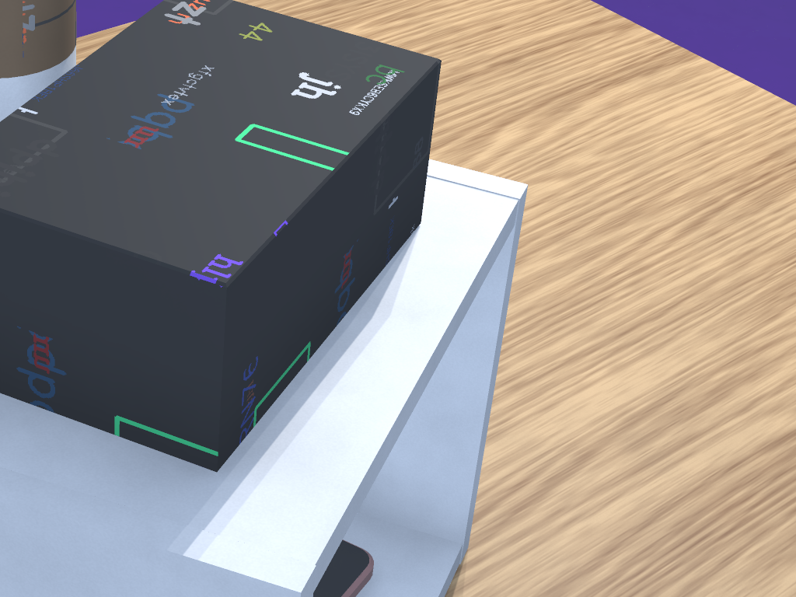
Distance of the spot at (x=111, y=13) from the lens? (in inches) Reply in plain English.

The depth of the spot at (x=111, y=13) is 126.7 inches.

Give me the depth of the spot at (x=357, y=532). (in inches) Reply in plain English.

From the lens, the spot at (x=357, y=532) is about 30.1 inches away.

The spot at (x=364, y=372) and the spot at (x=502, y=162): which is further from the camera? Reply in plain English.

Out of the spot at (x=364, y=372) and the spot at (x=502, y=162), the one further from the camera is the spot at (x=502, y=162).

